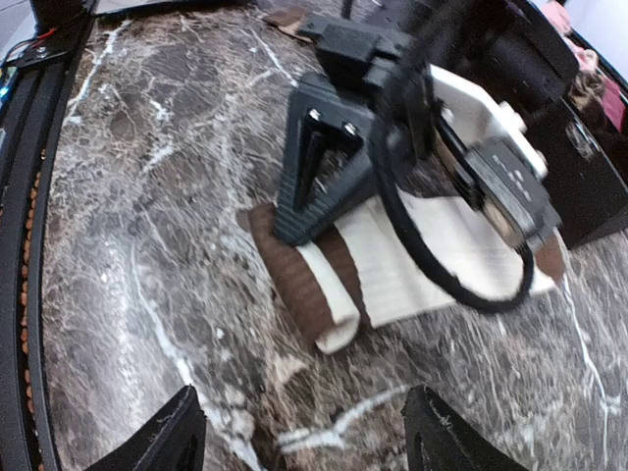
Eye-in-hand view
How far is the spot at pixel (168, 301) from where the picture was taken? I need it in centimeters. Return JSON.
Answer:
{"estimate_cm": 15.9}
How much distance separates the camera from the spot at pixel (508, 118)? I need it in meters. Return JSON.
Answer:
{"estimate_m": 0.124}
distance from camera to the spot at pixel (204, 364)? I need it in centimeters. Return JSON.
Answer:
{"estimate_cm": 14.7}
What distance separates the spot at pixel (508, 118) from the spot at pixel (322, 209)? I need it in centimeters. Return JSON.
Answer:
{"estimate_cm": 9.8}
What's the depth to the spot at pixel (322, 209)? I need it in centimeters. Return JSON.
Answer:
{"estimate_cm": 15.9}
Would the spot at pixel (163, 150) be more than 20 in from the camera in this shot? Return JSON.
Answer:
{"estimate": false}
